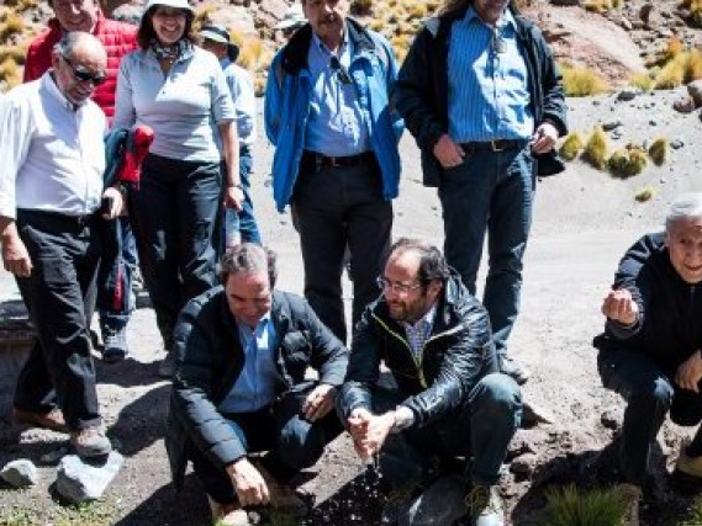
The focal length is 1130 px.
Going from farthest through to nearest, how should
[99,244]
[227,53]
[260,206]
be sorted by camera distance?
[260,206] → [227,53] → [99,244]

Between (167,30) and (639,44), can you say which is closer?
(167,30)

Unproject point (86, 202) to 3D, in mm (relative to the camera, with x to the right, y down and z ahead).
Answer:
(-1219, -280, 5169)

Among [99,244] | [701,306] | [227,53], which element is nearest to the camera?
[701,306]

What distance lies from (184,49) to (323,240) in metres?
1.13

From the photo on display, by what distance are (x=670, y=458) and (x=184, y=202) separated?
2.54 metres

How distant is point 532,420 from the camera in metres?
5.33

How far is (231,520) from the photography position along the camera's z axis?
4.74m

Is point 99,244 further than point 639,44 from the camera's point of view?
No

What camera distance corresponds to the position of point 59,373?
523 centimetres

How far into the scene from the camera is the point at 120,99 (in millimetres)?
5412

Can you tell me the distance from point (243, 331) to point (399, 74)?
4.69 ft

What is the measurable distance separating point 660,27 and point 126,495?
21557 mm

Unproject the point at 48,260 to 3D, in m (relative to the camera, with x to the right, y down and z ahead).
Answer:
(-1.37, -0.01, 5.05)

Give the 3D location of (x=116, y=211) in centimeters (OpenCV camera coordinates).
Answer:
(-109, -24, 523)

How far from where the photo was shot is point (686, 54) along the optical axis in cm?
2020

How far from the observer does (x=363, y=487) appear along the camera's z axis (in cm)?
510

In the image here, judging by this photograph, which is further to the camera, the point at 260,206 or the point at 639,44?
the point at 639,44

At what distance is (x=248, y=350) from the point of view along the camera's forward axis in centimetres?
479

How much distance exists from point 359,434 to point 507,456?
47.4 inches

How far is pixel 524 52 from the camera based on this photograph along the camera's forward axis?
518 centimetres

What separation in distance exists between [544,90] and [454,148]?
0.59 m

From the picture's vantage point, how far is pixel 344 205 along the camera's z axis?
5.25 meters
